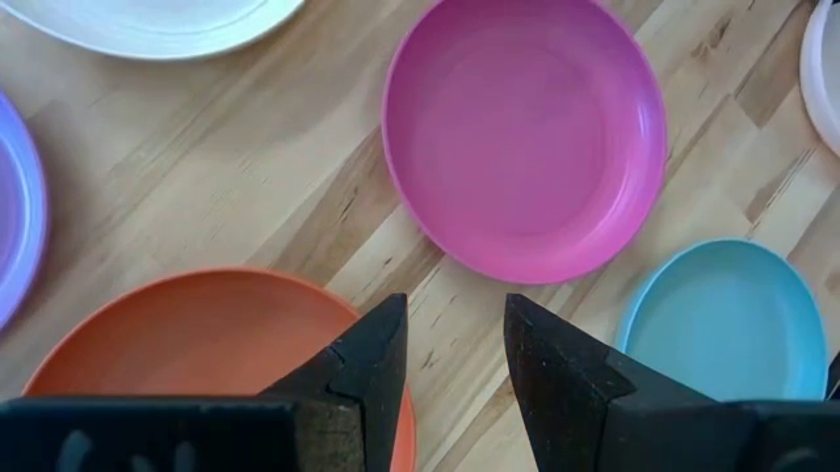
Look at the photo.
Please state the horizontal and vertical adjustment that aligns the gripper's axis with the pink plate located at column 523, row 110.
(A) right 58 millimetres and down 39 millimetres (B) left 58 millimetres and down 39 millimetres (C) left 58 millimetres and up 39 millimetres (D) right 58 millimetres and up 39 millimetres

D

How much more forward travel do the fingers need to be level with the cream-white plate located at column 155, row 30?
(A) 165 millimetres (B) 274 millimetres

A

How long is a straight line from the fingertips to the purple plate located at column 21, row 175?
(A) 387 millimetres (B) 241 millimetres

B

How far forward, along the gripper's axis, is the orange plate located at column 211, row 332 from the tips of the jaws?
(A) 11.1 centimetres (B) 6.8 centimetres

A

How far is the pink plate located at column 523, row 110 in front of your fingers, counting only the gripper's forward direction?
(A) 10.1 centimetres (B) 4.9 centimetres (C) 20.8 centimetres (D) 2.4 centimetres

C

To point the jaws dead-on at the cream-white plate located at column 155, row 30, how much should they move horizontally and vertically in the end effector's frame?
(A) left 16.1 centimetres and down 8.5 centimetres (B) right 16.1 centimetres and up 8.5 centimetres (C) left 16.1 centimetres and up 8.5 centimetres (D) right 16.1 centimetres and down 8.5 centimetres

C

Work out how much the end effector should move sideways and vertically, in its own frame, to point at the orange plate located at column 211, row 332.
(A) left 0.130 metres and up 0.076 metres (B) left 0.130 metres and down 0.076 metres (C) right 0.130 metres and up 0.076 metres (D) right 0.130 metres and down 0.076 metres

B

